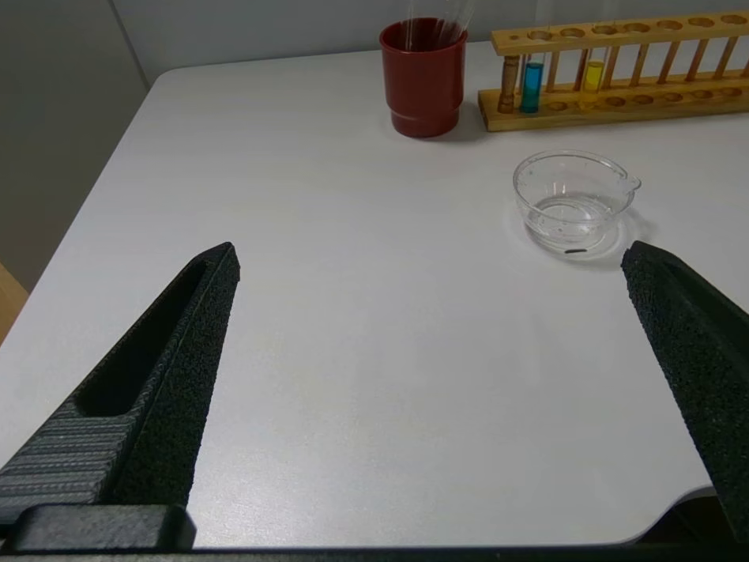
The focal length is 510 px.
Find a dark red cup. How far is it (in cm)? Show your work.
Pixel: (425, 73)
Opposite edges: (385, 77), (463, 77)
Apparent size = 463 − 385 = 78 px
Real size ≈ 7.3 cm
Depth = focal length × real size ÷ apparent size = 510 × 7.3 ÷ 78 = 47.7 cm
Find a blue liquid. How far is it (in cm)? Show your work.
Pixel: (534, 69)
Opposite edges: (528, 112), (534, 62)
Apparent size = √((534 − 528)² + (112 − 62)²) = 50 px
Real size ≈ 4.7 cm
Depth = focal length × real size ÷ apparent size = 510 × 4.7 ÷ 50 = 47.9 cm
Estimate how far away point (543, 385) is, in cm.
31.1
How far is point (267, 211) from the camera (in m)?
0.445
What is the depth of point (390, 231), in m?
0.417
